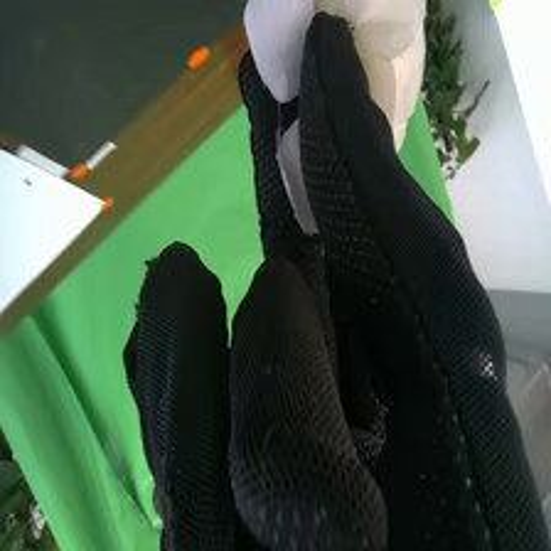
1. What's the distance from my viewpoint to point (416,158)? No need to be exact.
About 48 in
2. Need depth of point (87,507) from the camera. No need to be exact.
About 47 in
3. Tell me how far into the scene point (62,517) sits, measured from the camera. No need to be exact.
About 46 in
